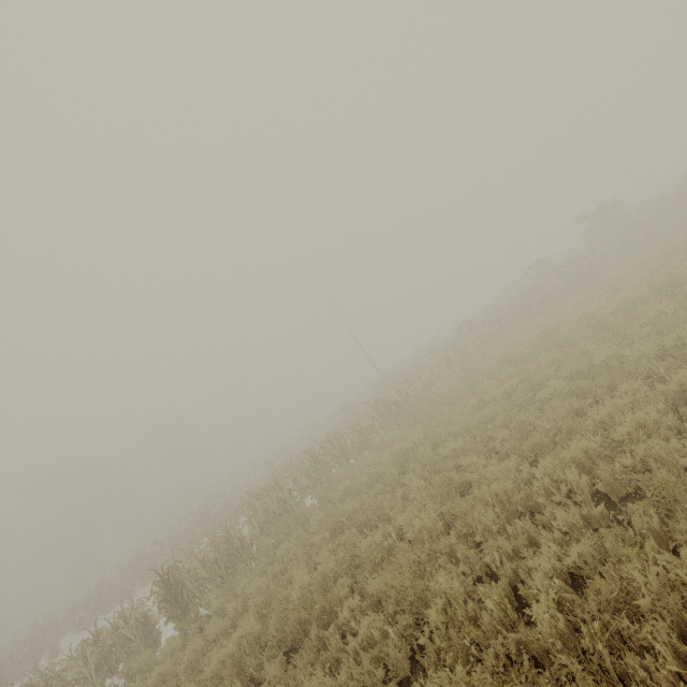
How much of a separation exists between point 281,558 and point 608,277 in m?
18.2

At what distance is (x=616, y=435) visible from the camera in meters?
4.89

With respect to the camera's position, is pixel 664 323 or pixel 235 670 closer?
pixel 235 670

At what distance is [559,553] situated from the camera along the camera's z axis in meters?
4.00

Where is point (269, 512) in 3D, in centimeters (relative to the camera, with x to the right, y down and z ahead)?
(-267, 613, 1246)

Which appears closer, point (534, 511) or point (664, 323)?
point (534, 511)

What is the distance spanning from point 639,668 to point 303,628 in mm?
4870

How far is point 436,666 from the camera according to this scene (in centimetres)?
399

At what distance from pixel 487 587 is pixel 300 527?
787 centimetres

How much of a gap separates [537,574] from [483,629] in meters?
0.83

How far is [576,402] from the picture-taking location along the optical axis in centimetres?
696

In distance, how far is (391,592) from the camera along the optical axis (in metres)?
4.89

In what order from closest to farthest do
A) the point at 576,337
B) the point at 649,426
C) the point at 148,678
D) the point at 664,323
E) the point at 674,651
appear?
the point at 674,651 < the point at 649,426 < the point at 664,323 < the point at 148,678 < the point at 576,337

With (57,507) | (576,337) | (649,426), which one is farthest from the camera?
(57,507)

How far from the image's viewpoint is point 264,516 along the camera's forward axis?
40.3 feet

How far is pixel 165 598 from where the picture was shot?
11117mm

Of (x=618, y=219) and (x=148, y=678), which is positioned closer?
(x=148, y=678)

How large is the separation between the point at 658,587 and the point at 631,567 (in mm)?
220

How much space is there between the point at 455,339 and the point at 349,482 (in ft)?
40.2

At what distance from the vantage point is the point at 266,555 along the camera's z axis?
10.4 metres

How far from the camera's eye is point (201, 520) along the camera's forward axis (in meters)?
23.9

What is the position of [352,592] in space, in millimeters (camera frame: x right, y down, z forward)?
(173, 4714, 6516)

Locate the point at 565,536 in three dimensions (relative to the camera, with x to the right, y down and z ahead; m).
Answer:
(2.88, 2.51, 4.47)
